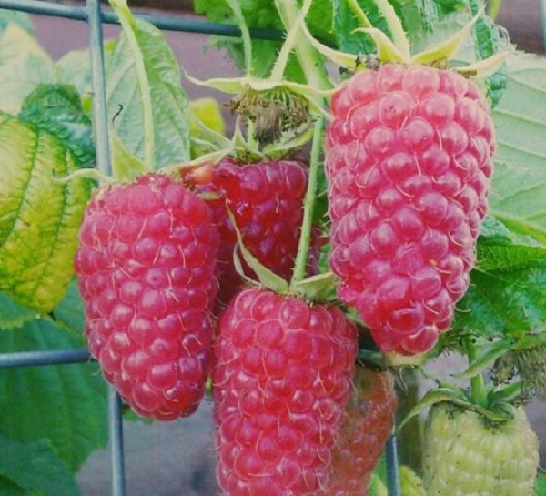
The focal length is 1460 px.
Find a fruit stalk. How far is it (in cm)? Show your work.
Location: (309, 205)
Edge pixels: (297, 281), (320, 117)
Apparent span = √((320 - 297)² + (281 - 117)²) = 166 px
Physical span ≈ 2.2 cm
Distance from the camera = focal length × physical span / apparent span = 1460 × 2.2 / 166 = 19.3 cm
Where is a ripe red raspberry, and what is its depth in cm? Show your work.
Location: (406, 197)
Edge pixels: (400, 350), (411, 66)
Apparent span = √((411 - 400)² + (350 - 66)²) = 284 px
Physical span ≈ 3.4 cm
Distance from the camera = focal length × physical span / apparent span = 1460 × 3.4 / 284 = 17.5 cm
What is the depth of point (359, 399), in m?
0.208
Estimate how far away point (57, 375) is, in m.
0.296
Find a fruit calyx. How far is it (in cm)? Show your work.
Location: (463, 403)
Edge pixels: (419, 401), (515, 409)
Apparent span = √((515 - 419)² + (409 - 401)²) = 96 px
Physical span ≈ 1.5 cm
Distance from the camera = focal length × physical span / apparent span = 1460 × 1.5 / 96 = 22.8 cm
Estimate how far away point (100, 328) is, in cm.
19.0
